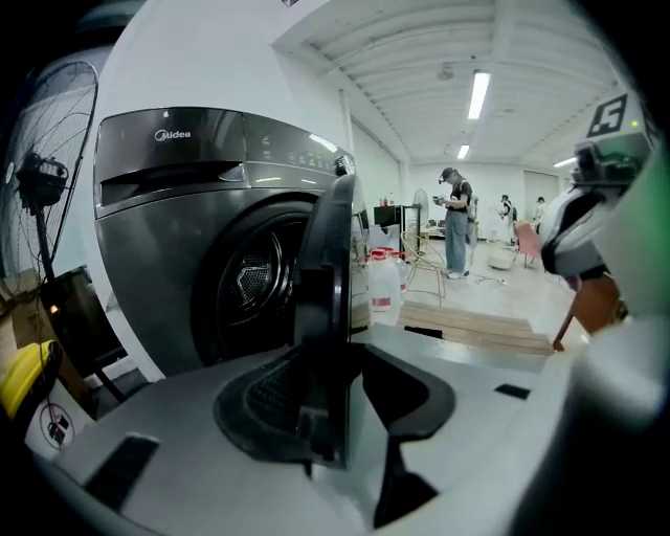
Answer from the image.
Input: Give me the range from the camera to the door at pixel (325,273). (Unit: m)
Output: 0.09 m.
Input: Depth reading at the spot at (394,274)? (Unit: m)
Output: 0.95 m.
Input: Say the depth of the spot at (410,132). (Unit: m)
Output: 2.97 m.
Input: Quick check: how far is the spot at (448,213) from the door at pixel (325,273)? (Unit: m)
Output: 2.59 m.
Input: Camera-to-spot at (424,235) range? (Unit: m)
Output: 4.08 m.
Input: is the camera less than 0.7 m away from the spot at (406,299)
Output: No.
